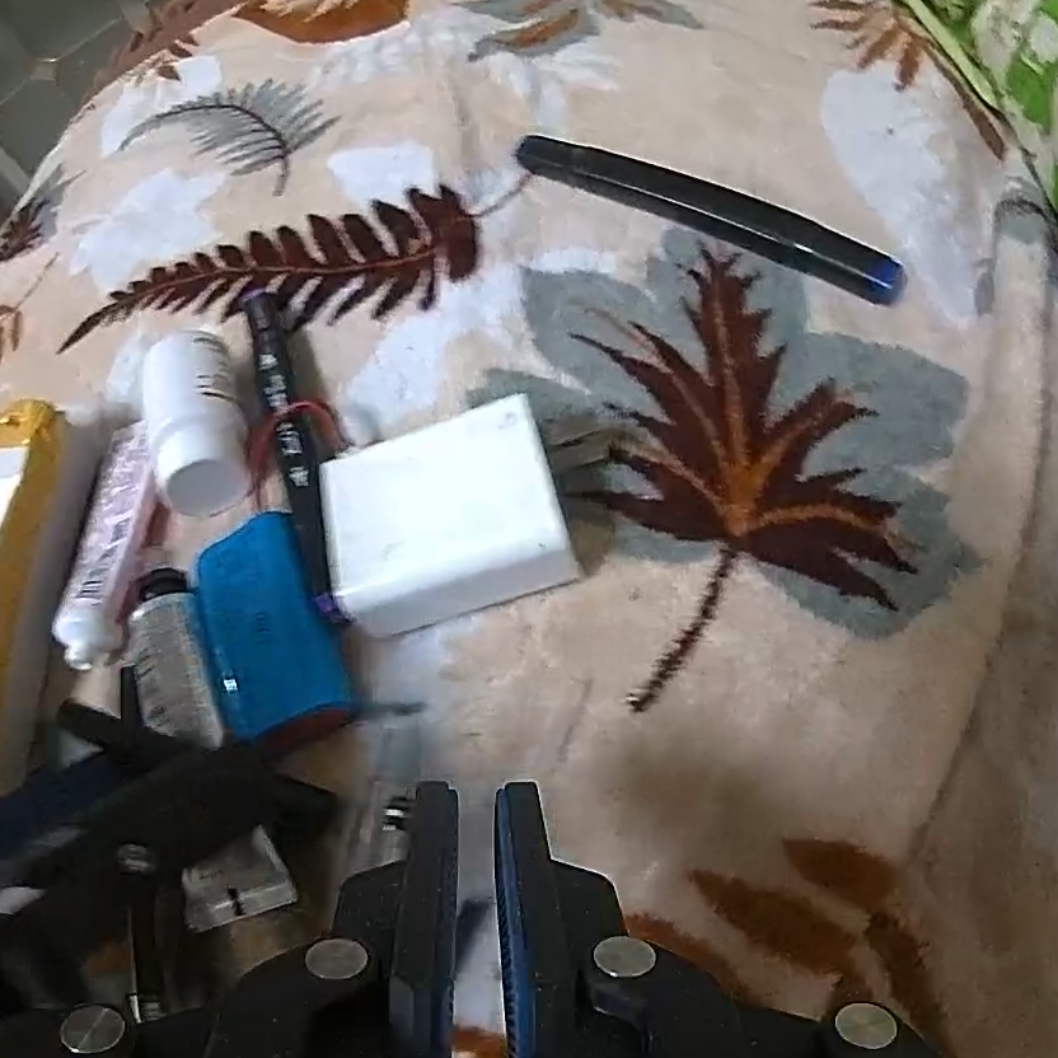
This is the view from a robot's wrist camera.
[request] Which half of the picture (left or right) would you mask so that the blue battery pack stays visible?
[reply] Right
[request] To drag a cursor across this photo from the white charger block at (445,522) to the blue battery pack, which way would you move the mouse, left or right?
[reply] Left
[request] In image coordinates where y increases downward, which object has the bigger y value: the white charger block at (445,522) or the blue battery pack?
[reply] The blue battery pack
